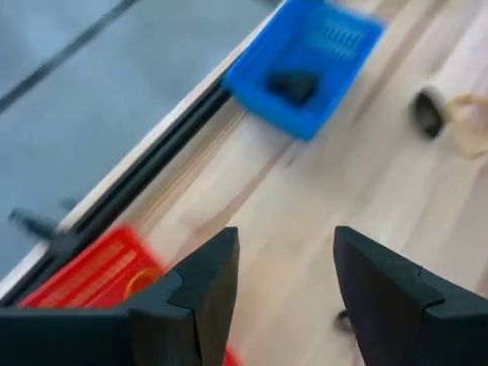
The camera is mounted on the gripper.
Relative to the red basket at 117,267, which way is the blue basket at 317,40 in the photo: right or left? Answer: right
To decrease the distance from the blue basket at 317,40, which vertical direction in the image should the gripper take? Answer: up
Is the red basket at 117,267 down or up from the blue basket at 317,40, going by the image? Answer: down
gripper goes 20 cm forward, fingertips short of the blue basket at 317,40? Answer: yep
